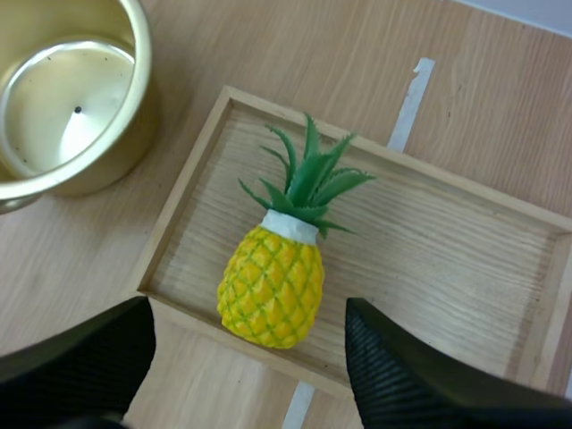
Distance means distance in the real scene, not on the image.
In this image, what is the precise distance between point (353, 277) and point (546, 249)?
0.437ft

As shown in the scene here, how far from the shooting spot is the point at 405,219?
0.241 m

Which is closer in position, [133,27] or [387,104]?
[133,27]

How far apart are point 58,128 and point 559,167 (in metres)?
0.379

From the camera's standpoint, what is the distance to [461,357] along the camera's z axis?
224 mm

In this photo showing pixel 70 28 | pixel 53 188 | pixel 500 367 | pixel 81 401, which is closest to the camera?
pixel 81 401

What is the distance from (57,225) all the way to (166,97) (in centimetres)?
12.7

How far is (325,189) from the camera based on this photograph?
197 millimetres

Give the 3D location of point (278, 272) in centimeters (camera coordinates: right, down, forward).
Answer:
(-0.5, 2.8, 18.1)

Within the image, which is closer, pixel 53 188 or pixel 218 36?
pixel 53 188

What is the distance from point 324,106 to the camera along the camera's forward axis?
0.267 metres

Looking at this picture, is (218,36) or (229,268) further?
(218,36)

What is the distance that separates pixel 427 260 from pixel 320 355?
96mm

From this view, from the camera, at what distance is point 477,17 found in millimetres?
276

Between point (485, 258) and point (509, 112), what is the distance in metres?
0.117

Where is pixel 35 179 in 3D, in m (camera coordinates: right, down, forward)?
(-0.136, -0.021, 0.185)

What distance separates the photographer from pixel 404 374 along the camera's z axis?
70 mm

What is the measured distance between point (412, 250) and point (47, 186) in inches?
8.84

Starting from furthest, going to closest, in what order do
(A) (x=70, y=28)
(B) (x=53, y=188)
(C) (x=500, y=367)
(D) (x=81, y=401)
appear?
(A) (x=70, y=28)
(C) (x=500, y=367)
(B) (x=53, y=188)
(D) (x=81, y=401)

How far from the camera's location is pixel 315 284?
0.621 ft

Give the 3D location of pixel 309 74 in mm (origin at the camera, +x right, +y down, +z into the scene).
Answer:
(17, -113, 272)

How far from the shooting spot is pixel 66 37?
0.883ft

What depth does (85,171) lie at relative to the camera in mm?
192
